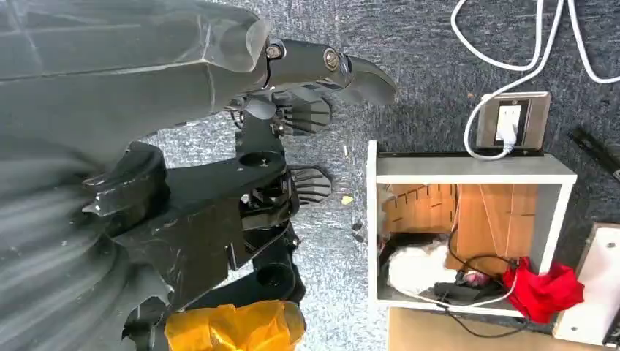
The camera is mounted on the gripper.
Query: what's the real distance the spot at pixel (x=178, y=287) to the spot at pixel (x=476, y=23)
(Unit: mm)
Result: Straight line: 738 mm.
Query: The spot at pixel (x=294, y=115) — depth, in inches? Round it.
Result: It's 32 in away.
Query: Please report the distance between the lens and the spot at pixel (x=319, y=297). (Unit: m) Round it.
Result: Depth: 1.12 m.
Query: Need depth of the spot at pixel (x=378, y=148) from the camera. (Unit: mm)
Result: I'd estimate 820 mm.
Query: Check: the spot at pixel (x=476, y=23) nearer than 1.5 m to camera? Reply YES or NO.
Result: YES
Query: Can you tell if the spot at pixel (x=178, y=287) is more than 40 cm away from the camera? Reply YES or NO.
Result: NO
